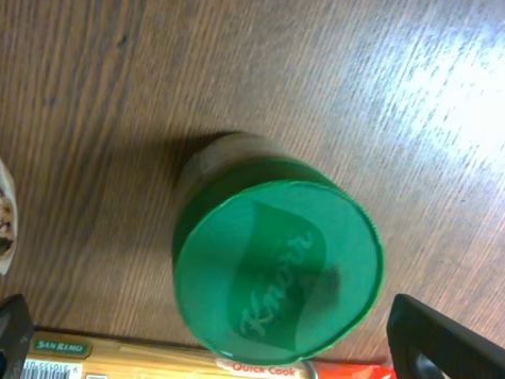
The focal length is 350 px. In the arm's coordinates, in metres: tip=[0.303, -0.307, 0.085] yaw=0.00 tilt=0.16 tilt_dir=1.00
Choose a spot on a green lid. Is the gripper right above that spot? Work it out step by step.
Green lid: pixel (278, 260)
Where the gripper would land: (209, 288)
Error right in the image ≈ 0.021 m
Error up in the image ≈ 0.009 m
Image right, in the arm's axes = (cos(yaw), sin(yaw)) = (cos(0.00), sin(0.00)) = (1.000, 0.000)
Image up, in the arm's axes = (-sin(yaw), cos(yaw)) = (0.000, 1.000)
Move = error right × image right + error up × image up = 0.021 × (1.000, 0.000) + 0.009 × (0.000, 1.000) = (0.021, 0.009) m
Goal = tip + move = (0.303, -0.307) + (0.021, 0.009) = (0.324, -0.298) m
Length of the move = √(0.021² + 0.009²) = 0.023 m
Lined up (within 0.02 m)? 0.023 ≥ 0.02, so no
